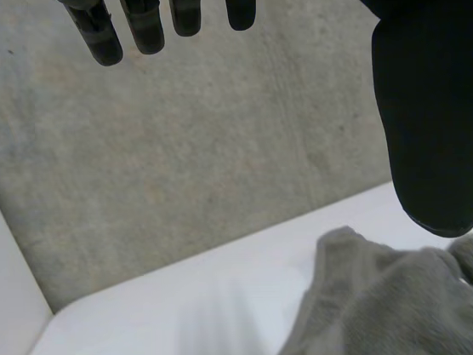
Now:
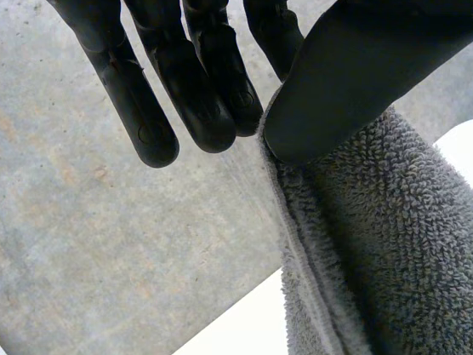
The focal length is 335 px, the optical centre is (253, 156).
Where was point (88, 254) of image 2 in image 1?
[102, 139]
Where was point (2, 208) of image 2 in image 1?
[21, 62]
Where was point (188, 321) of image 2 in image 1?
[190, 240]
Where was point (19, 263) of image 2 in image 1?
[29, 127]
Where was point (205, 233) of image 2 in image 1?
[232, 155]
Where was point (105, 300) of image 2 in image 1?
[110, 193]
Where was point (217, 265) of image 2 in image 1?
[235, 192]
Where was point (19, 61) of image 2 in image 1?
out of view
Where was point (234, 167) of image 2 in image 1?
[284, 91]
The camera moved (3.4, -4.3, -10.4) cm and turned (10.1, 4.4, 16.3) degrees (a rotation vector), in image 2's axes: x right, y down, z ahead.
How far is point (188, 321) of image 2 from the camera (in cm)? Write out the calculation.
Same point in image 1: (190, 240)
Lens distortion: small
With the camera's turn undone = (190, 240) rotated by (-10.1, -4.4, -16.3) degrees = (195, 327)
Parallax in x = 195 - 188 = 7 px, too small to triangulate
Estimated depth: about 73.2 cm
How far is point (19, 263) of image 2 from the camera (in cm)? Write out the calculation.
Same point in image 1: (29, 127)
Lens distortion: small
With the camera's turn undone = (29, 127) rotated by (-10.1, -4.4, -16.3) degrees = (-5, 258)
Parallax in x = -5 - 19 = -24 px
Pixels from centre = -5 - 253 = -258 px
Depth = (focal length * move right - pixels from centre * move ahead) / parallax = (335 * 3.4 - (-258) * (-10.4)) / (-24) = (1139 - 2683.2) / (-24) = -1544.2 / (-24) = 64.3 cm
